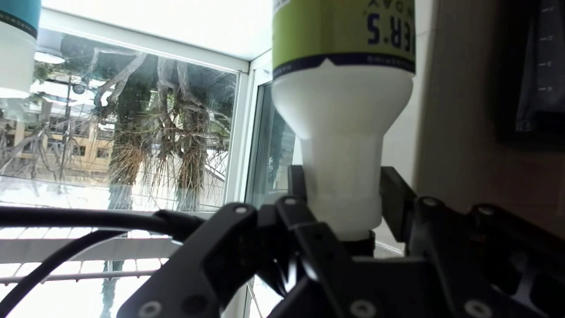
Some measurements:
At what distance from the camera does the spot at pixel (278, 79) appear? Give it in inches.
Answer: Depth: 5.9 inches.
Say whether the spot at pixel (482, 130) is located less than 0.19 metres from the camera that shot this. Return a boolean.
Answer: false
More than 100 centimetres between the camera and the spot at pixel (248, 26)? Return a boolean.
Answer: false
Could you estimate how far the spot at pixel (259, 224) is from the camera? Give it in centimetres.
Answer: The spot at pixel (259, 224) sits about 11.9 centimetres away.
